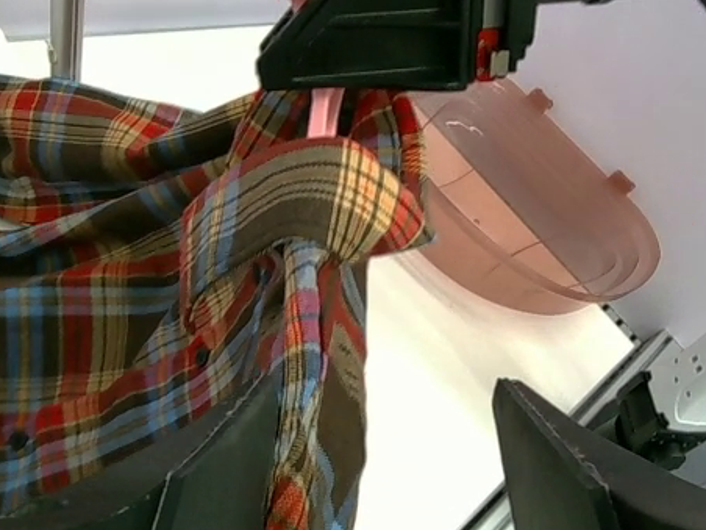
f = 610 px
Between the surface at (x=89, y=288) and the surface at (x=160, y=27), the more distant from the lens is the surface at (x=160, y=27).
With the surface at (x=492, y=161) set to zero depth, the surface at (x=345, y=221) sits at -29.7 inches.
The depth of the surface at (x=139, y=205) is 18.4 inches.
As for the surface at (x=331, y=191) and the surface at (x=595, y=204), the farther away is the surface at (x=595, y=204).
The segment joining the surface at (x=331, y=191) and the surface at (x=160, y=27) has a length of 30.1 inches.
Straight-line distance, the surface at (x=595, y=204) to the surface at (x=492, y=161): 6.7 inches.
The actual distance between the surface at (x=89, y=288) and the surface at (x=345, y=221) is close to 12.9 inches.
